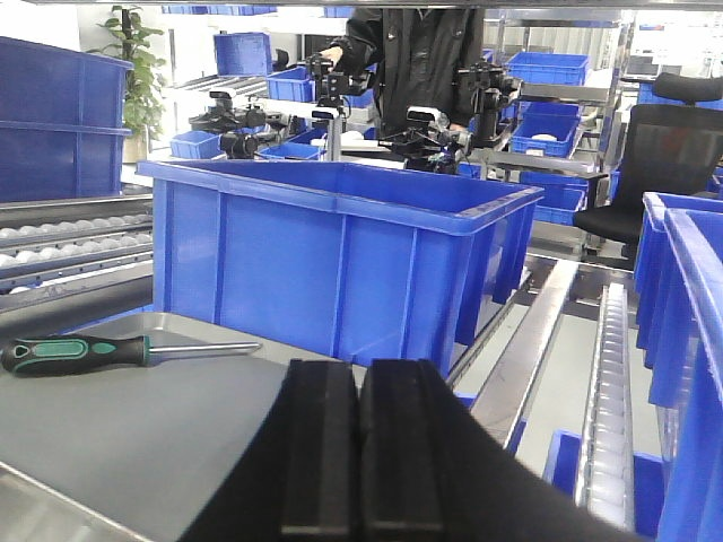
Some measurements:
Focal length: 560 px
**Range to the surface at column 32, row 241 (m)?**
0.963 meters

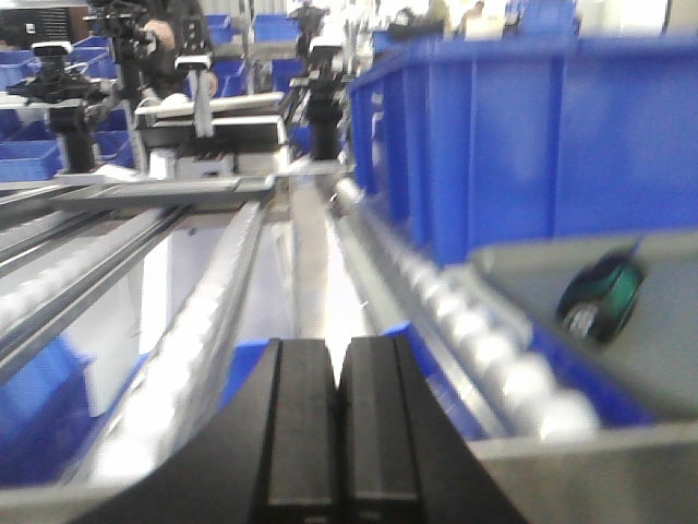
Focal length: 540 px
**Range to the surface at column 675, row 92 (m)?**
0.397 meters

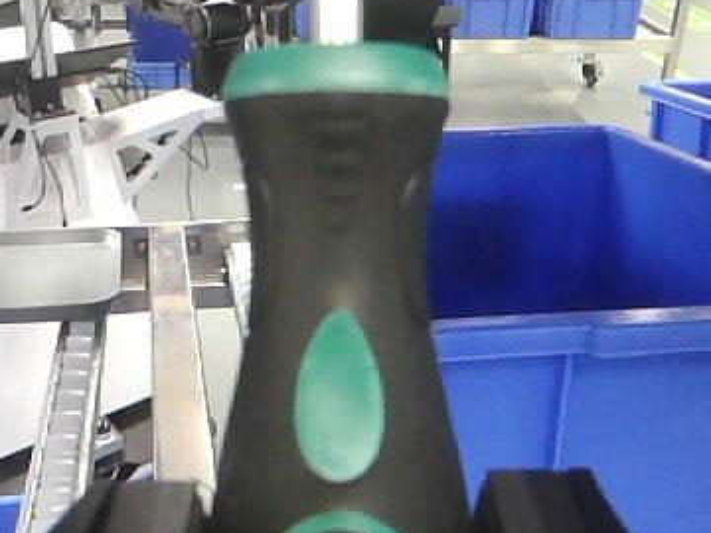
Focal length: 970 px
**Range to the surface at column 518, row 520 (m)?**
0.100 meters

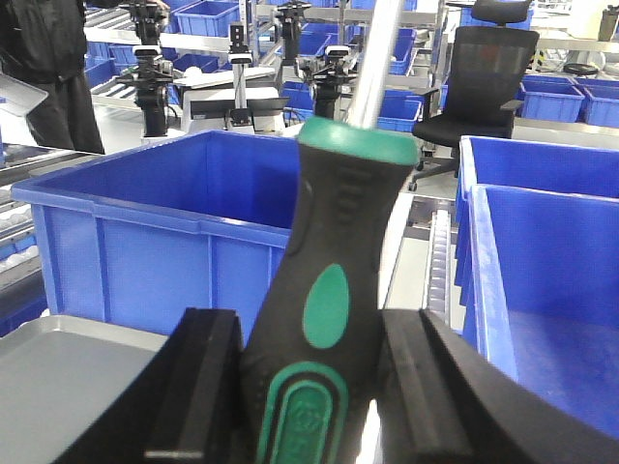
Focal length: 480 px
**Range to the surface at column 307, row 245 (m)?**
0.103 meters

